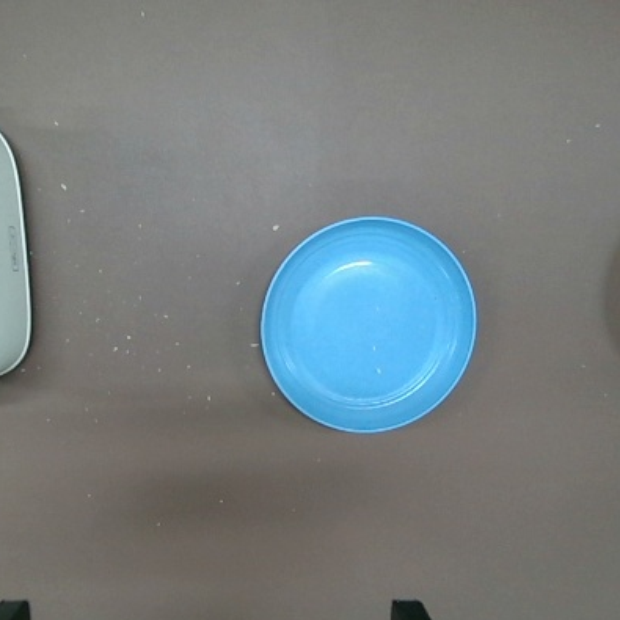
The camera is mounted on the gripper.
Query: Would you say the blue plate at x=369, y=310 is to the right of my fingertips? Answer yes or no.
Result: Yes.
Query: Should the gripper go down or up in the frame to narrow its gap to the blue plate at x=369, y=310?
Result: up
